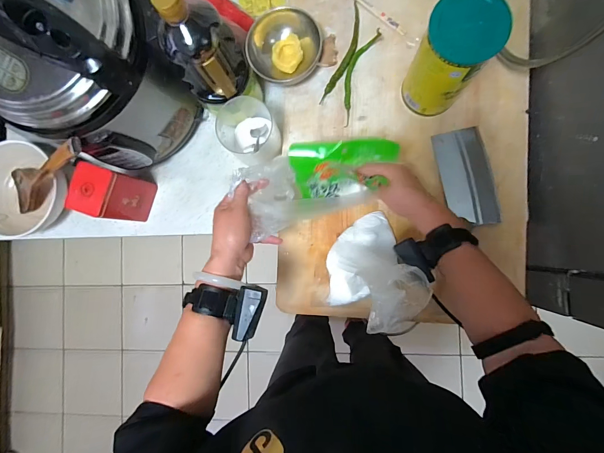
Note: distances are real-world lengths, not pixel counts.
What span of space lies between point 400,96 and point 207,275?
473 mm

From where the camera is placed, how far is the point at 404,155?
0.593m

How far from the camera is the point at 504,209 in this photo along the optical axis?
575mm

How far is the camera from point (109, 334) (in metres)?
1.523

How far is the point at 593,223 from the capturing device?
46.9cm

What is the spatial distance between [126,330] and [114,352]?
0.126 metres

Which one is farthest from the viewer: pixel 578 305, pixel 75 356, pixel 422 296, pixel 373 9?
pixel 75 356

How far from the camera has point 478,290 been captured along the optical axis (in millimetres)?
383

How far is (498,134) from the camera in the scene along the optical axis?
0.564 meters

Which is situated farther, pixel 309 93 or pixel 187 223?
pixel 187 223

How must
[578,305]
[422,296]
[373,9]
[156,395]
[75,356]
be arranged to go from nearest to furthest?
[156,395], [422,296], [578,305], [373,9], [75,356]

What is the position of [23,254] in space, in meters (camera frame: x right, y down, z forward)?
(-1.424, 0.143, 1.598)

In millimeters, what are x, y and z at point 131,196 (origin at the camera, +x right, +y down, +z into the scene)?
(-322, -57, 591)

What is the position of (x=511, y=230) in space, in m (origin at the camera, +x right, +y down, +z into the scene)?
(0.380, 0.008, 0.567)

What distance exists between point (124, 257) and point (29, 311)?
1.832 ft

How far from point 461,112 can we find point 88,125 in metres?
0.621

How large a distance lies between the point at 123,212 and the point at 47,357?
1481 mm

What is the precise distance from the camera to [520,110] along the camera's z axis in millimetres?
565

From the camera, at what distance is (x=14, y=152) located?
673mm

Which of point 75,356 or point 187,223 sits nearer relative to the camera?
point 187,223

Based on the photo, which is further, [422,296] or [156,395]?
[422,296]

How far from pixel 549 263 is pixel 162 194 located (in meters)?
0.764

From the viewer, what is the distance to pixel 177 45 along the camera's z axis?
1.384 feet
